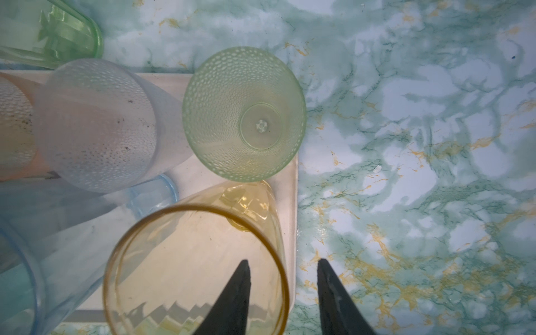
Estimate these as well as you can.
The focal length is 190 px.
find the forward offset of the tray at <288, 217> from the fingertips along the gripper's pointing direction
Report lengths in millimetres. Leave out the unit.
109

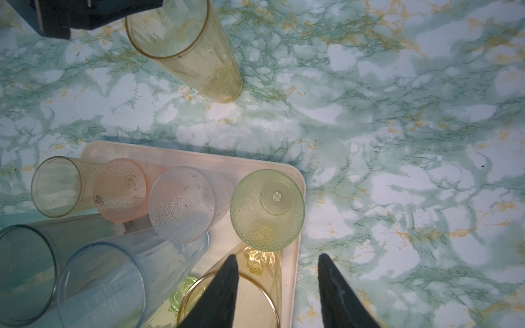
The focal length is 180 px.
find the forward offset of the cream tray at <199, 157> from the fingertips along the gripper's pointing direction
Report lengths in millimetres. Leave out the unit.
203

